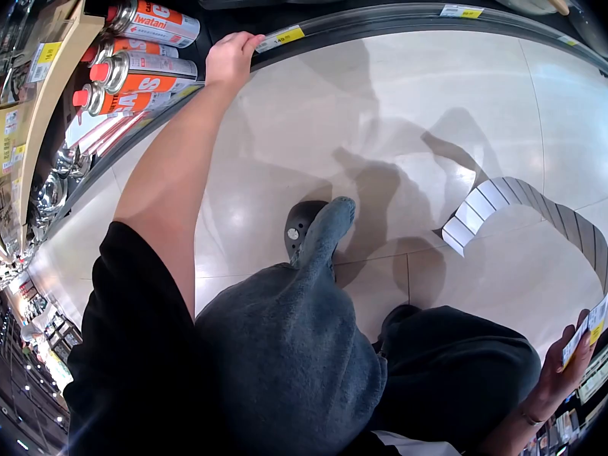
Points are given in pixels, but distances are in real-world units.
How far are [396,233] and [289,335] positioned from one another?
396 mm

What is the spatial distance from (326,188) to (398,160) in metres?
0.152

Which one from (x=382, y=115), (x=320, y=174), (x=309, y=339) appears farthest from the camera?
(x=320, y=174)

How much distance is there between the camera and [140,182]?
0.153 m

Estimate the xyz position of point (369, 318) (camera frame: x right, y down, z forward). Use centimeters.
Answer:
(17.6, 24.3, 57.7)

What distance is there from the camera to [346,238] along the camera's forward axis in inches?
19.47

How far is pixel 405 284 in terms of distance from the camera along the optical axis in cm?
51.2

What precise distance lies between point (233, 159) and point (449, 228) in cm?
49.3

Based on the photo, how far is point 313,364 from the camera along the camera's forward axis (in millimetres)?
122

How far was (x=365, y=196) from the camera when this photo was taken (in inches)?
17.69

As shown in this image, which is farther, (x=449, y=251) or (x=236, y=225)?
(x=236, y=225)

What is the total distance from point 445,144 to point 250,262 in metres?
0.515

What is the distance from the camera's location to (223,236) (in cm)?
56.5

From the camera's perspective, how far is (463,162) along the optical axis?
1.218 feet

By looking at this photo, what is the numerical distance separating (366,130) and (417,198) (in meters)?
0.167

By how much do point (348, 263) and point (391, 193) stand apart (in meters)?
0.183

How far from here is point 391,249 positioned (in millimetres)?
483

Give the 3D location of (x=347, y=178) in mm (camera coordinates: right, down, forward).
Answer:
(84, -97, 441)

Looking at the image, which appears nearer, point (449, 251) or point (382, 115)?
point (382, 115)

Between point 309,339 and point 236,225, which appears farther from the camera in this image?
point 236,225

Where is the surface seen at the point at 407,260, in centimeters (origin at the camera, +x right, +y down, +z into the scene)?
(23.3, 7.4, 48.7)

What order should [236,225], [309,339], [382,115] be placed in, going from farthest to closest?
[236,225]
[382,115]
[309,339]

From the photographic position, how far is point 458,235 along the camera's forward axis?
1.417 ft
